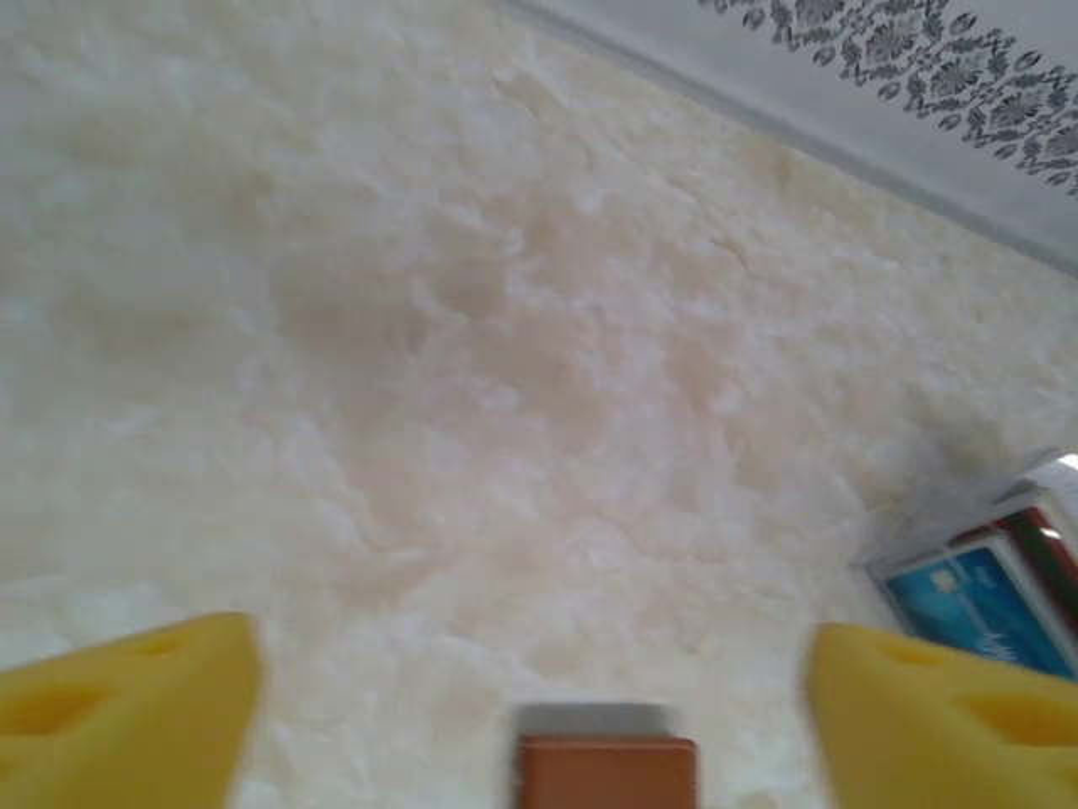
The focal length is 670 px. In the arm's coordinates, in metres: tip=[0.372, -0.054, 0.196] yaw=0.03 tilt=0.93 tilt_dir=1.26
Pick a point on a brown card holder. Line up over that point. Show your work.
Brown card holder: pixel (566, 771)
Where the gripper would land: (330, 673)
Gap right in the image ≈ 0.090 m
Gap up in the image ≈ -0.034 m
Image right, in the arm's axes = (cos(yaw), sin(yaw)) = (cos(0.03), sin(0.03)) = (1.000, 0.030)
Image up, in the arm's axes = (-sin(yaw), cos(yaw)) = (-0.030, 1.000)
Move = gap right · image right + gap up · image up = 0.090 · (1.000, 0.030) + (-0.034) · (-0.030, 1.000) = (0.091, -0.031) m
Target = tip + move = (0.372, -0.054) + (0.091, -0.031) = (0.463, -0.085) m
Length of the move = √(0.091² + (-0.031)²) = 0.096 m
Lined up already (within 0.02 m)? 0.096 ≥ 0.02, so no
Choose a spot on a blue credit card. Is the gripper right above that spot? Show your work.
Blue credit card: pixel (960, 602)
Where the gripper would land: (330, 673)
Gap right in the image ≈ 0.301 m
Gap up in the image ≈ 0.038 m
Image right, in the arm's axes = (cos(yaw), sin(yaw)) = (cos(0.03), sin(0.03)) = (1.000, 0.030)
Image up, in the arm's axes = (-sin(yaw), cos(yaw)) = (-0.030, 1.000)
Move = gap right · image right + gap up · image up = 0.301 · (1.000, 0.030) + 0.038 · (-0.030, 1.000) = (0.300, 0.047) m
Target = tip + move = (0.372, -0.054) + (0.300, 0.047) = (0.672, -0.007) m
Length of the move = √(0.300² + 0.047²) = 0.304 m
Lined up (within 0.02 m)? 0.304 ≥ 0.02, so no
